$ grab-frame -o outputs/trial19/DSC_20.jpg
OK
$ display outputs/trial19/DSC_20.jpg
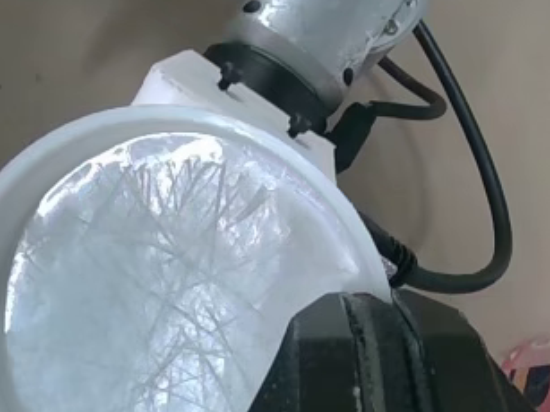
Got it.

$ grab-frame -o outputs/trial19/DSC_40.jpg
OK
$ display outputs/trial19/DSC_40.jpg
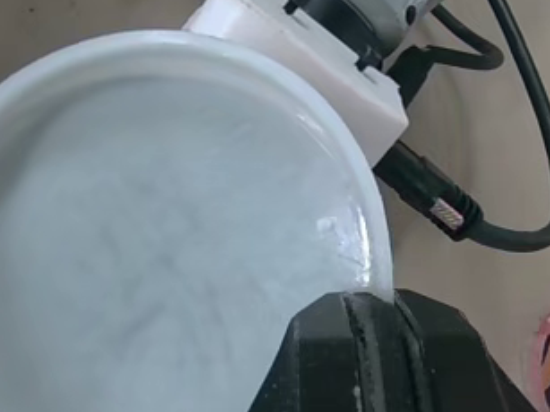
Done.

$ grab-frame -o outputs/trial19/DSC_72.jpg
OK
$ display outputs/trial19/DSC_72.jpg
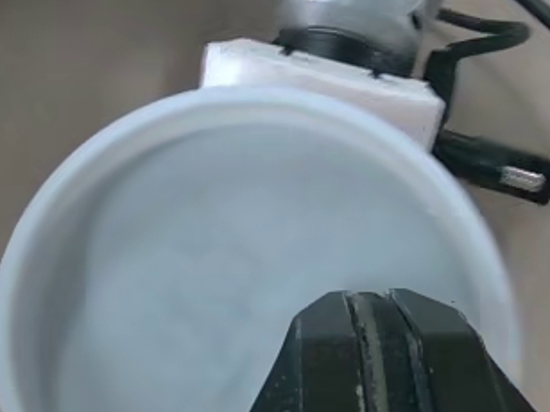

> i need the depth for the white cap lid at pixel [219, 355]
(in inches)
About 4.1 inches
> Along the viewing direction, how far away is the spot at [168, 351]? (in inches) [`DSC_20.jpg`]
About 4.2 inches
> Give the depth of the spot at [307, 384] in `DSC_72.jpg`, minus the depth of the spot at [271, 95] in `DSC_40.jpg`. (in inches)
-1.5 inches
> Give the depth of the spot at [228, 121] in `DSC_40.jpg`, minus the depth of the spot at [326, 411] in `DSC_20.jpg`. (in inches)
1.6 inches
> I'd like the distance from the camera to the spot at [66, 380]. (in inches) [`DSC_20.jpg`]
About 4.2 inches
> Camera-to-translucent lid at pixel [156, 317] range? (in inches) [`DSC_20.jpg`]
About 4.2 inches
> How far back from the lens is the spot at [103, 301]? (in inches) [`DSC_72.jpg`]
About 4.1 inches
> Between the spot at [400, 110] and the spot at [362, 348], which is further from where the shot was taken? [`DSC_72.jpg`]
The spot at [400, 110]
